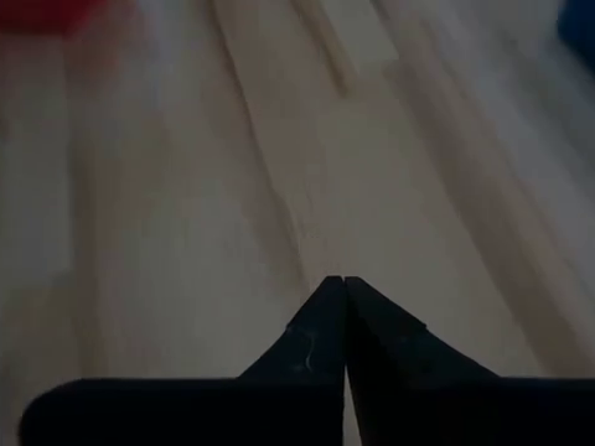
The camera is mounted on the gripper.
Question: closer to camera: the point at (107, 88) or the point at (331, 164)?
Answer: The point at (331, 164).

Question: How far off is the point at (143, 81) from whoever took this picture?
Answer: 33.8 cm.

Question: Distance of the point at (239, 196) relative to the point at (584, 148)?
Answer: 25.1 cm.

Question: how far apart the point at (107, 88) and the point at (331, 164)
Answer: 20.1 cm.

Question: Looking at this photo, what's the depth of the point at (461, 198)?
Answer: 27.2 cm.

